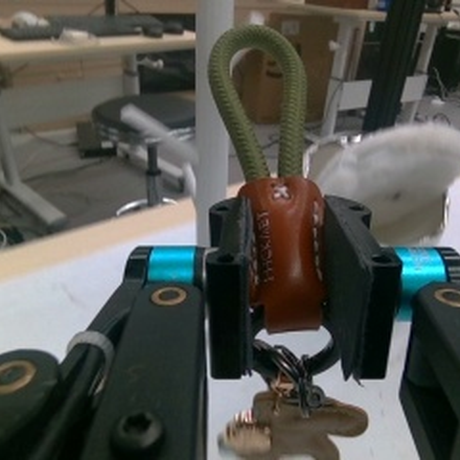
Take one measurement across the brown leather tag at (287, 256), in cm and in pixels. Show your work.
Actual size: about 3.9 cm
Edge pixels: (280, 179), (295, 329)
Size in pixels = sqrt((295 - 280)^2 + (329 - 179)^2) = 151 px
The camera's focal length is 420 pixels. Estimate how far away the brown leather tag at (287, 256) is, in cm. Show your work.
Depth = focal length * actual size / size in pixels = 420 * 3.9 / 151 = 10.8 cm
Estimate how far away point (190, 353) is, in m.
0.061
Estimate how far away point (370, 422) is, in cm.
25.8
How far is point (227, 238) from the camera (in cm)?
8.9
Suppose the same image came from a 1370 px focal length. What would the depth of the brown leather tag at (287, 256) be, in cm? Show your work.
Depth = focal length * actual size / size in pixels = 1370 * 3.9 / 151 = 35.4 cm
